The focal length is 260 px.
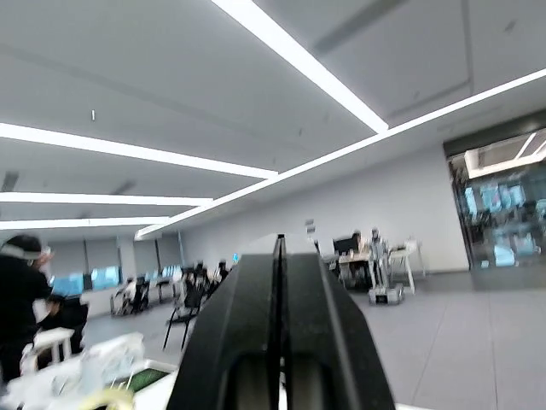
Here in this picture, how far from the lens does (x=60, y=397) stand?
3.328ft

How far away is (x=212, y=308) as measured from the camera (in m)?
0.066

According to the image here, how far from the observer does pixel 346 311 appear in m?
0.062

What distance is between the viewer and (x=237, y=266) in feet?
0.246

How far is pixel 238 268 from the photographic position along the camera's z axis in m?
0.074
